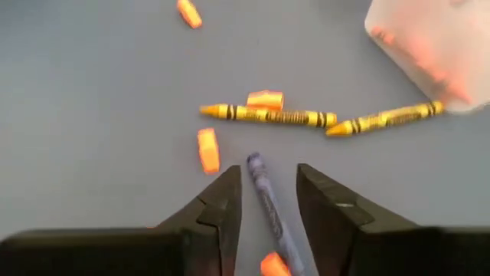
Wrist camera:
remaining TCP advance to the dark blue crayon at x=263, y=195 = 31 mm.
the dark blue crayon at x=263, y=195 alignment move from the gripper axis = Right by 1 mm and down by 29 mm.
